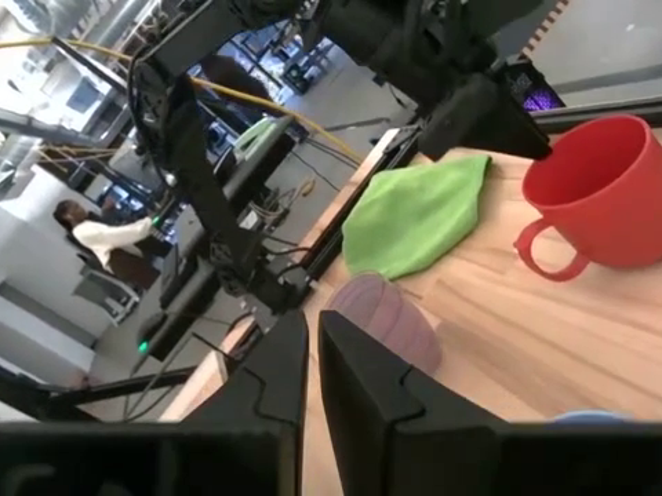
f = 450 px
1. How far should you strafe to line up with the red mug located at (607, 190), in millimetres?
right 207mm
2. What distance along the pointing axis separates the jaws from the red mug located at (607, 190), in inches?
around 7in
